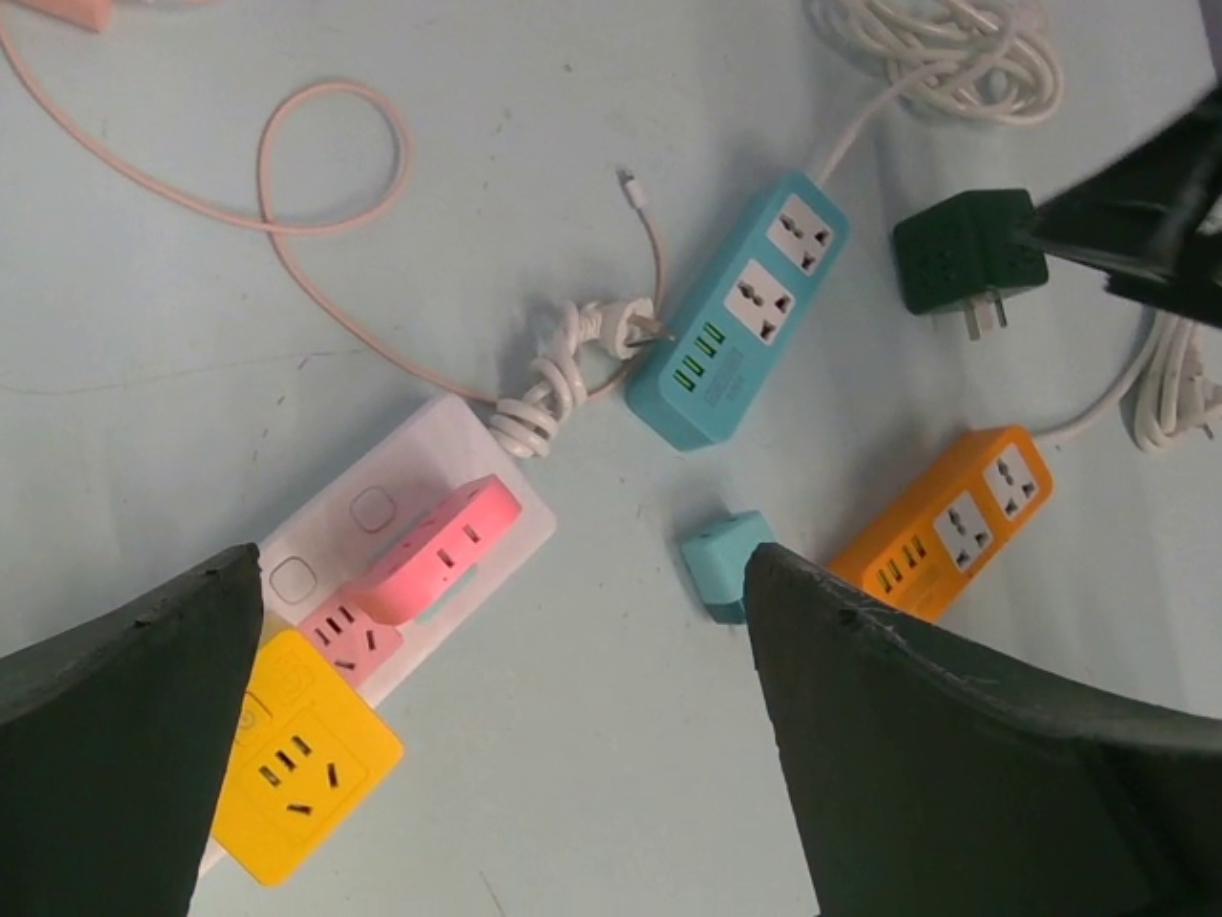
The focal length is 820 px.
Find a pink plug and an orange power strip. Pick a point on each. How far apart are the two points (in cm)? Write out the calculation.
Pink plug: at (472, 516), depth ≈ 28.6 cm
Orange power strip: at (967, 505), depth ≈ 44.8 cm
Difference in the image plane ≈ 26.4 cm
Depth difference = 44.8 − 28.6 = 16.2 cm
Total distance = √(difference in the image plane² + depth difference²) = √(26.4² + 16.2²) = 31.0 cm
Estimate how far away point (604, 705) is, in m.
0.39
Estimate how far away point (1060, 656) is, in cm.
50.3
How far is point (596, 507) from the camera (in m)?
0.40
